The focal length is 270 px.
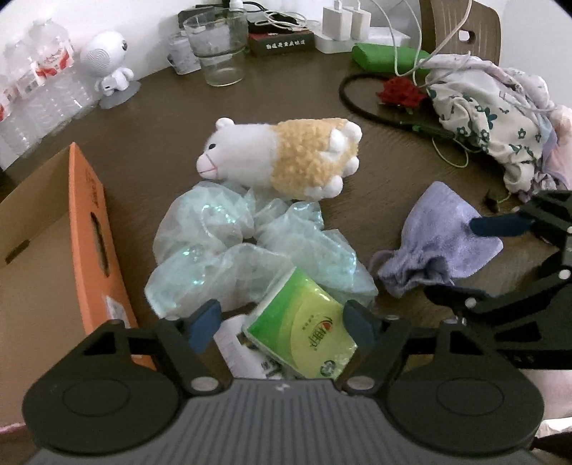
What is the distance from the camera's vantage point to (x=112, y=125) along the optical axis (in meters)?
0.311

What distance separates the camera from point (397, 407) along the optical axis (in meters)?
0.047

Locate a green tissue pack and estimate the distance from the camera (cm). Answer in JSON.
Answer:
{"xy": [302, 336], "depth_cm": 14.6}

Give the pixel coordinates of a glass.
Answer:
(218, 49)

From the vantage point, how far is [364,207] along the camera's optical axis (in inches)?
8.92

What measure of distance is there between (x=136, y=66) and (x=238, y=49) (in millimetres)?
228

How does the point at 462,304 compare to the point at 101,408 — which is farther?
the point at 462,304

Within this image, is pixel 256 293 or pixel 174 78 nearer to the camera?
pixel 256 293

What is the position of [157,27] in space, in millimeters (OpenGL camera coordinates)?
(-220, 370, -314)

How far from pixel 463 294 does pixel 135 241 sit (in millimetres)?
259

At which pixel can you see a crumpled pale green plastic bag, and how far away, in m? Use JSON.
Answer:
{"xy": [243, 250], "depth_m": 0.157}

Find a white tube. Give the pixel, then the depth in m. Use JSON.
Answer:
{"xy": [234, 345], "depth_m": 0.149}

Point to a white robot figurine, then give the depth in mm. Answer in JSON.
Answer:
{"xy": [108, 68], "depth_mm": 285}

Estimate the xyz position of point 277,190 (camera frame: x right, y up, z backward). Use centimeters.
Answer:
(-0.5, 3.5, -18.5)

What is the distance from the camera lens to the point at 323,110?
0.294 metres

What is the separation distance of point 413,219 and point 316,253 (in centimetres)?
9.5

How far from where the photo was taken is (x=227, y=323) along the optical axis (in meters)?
0.155

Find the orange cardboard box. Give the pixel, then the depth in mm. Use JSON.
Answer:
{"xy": [89, 222], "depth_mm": 169}

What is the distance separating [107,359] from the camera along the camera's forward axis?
2.36 inches

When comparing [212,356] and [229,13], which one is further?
[229,13]

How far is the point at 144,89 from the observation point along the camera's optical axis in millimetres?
352

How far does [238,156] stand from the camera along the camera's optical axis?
185 millimetres

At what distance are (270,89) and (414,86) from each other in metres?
0.192
